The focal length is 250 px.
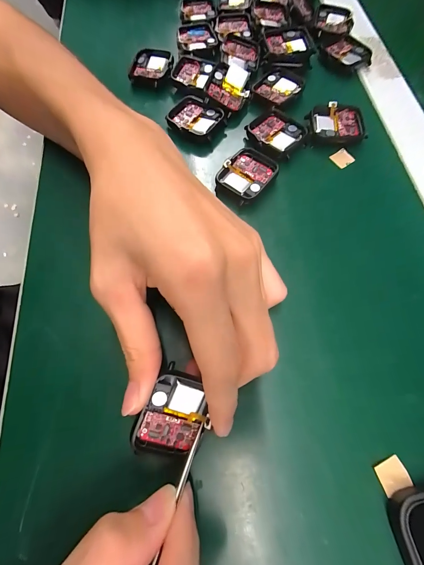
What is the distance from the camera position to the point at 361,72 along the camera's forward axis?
0.792ft

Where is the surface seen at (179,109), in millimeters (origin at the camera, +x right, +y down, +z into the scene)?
(-28, -150, 219)

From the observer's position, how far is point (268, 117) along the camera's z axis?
21.3 centimetres

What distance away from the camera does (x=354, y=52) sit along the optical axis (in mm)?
243

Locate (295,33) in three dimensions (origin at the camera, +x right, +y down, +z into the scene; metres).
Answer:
(0.077, -0.232, 0.236)

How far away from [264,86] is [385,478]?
0.299m

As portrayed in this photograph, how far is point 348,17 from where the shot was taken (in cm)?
25.8

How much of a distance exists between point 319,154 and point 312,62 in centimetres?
10.6

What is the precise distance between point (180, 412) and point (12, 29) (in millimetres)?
286

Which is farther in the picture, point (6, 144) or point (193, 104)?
point (6, 144)

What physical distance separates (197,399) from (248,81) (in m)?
0.261

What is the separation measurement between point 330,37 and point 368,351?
303 millimetres

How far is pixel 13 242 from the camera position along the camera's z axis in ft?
3.541

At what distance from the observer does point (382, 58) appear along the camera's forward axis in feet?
0.821

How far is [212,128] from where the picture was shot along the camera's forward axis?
8.28 inches

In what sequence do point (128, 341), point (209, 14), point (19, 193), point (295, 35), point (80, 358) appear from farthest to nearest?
point (19, 193), point (209, 14), point (295, 35), point (80, 358), point (128, 341)

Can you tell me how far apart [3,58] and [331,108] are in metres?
0.253

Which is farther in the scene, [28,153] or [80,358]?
[28,153]

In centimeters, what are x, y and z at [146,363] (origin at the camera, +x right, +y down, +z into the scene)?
(-3.2, 3.9, 12.3)

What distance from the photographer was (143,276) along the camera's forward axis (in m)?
0.125

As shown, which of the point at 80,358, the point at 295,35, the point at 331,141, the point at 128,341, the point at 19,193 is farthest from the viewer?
the point at 19,193

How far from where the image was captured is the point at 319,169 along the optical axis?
0.690ft
